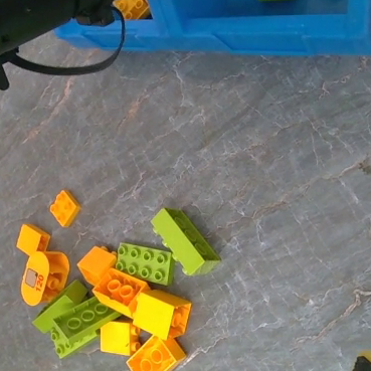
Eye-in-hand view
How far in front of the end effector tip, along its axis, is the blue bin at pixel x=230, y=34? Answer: 264 mm
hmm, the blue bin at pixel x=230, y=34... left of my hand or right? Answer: right
